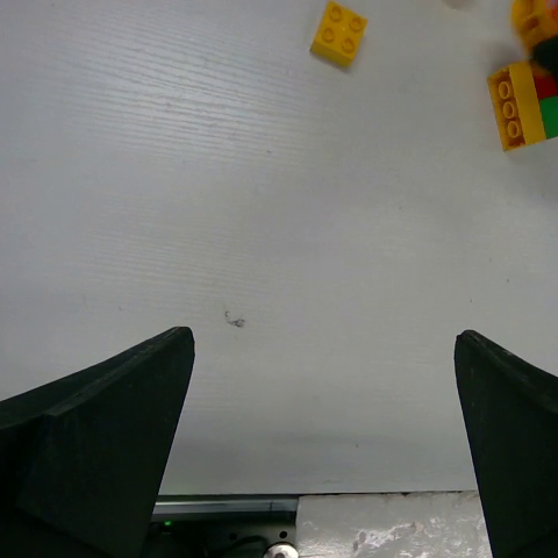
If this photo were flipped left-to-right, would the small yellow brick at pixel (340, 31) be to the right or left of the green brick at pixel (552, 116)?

Right.

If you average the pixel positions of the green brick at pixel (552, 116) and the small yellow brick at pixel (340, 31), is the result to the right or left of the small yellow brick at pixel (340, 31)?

Right.

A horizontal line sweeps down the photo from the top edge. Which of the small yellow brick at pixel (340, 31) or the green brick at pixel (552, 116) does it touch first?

The small yellow brick.

